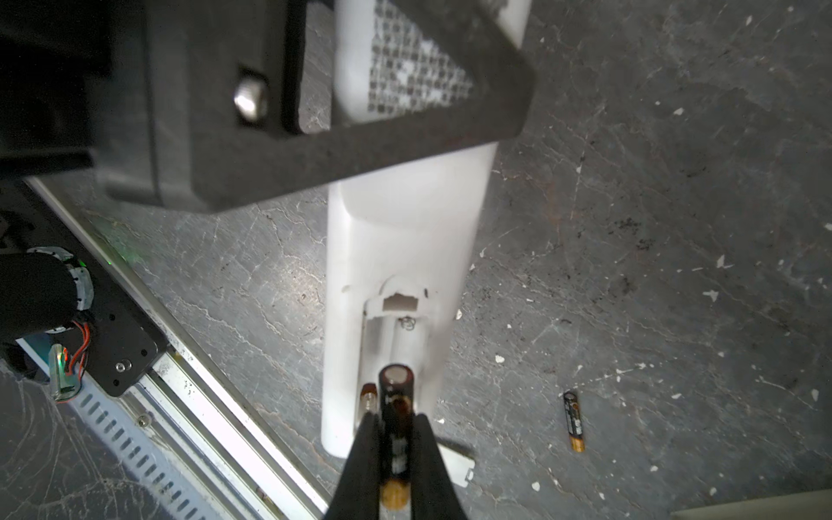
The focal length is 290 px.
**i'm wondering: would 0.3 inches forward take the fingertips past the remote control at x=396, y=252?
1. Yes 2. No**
2

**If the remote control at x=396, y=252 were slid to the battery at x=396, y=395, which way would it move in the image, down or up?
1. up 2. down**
2

